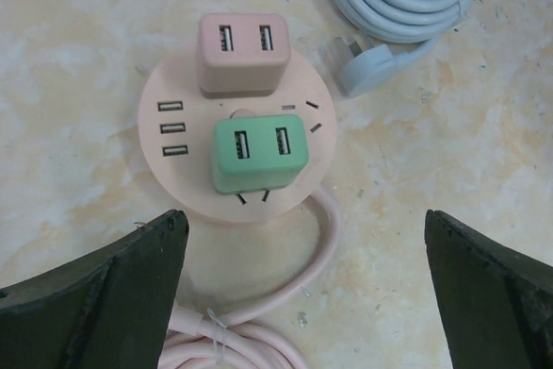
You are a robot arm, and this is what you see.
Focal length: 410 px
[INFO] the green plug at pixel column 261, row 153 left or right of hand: left
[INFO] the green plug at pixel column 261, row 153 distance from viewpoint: 17 cm
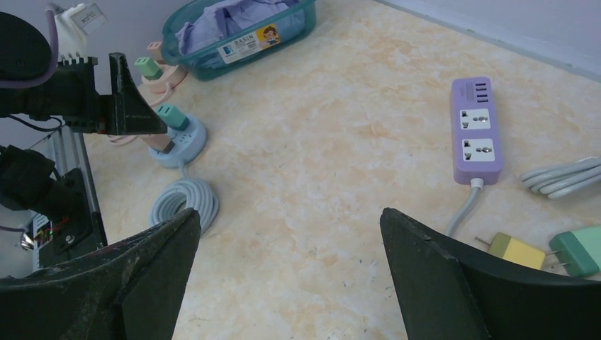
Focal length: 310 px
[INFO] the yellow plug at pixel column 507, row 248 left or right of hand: right
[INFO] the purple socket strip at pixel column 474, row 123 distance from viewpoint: 39 cm
